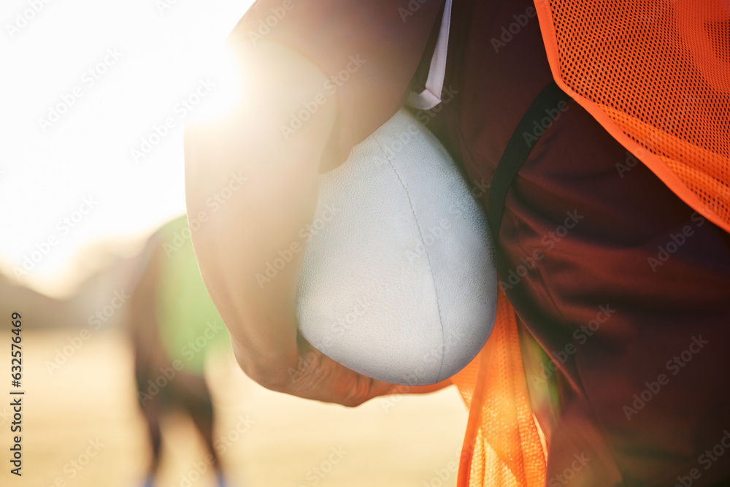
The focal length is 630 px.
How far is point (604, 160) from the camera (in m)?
0.479
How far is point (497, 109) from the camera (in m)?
0.509
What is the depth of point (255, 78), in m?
0.461
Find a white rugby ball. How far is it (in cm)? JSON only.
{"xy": [398, 262], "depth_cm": 55.7}
